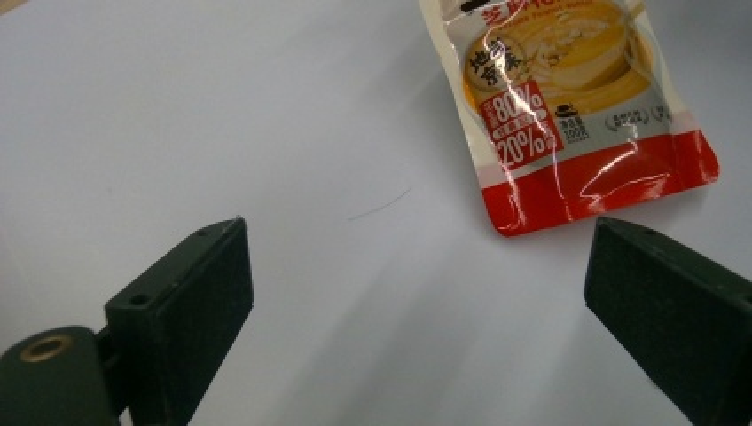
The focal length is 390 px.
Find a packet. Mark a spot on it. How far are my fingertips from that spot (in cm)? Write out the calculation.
Where the fingertips would meet: at (408, 238), depth ≈ 11.4 cm
Packet: at (587, 144), depth ≈ 14.2 cm
Ahead = object depth - fingertip depth = 14.2 - 11.4 = 2.8 cm
Right of the fingertips ≈ 6.9 cm
Down from the fingertips ≈ -3.3 cm
Distance = √(ahead² + right² + down²) = √(2.8² + 6.9² + (-3.3)²) = 8.1 cm
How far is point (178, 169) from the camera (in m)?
0.188
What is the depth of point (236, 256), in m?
0.084
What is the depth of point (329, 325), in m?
0.141
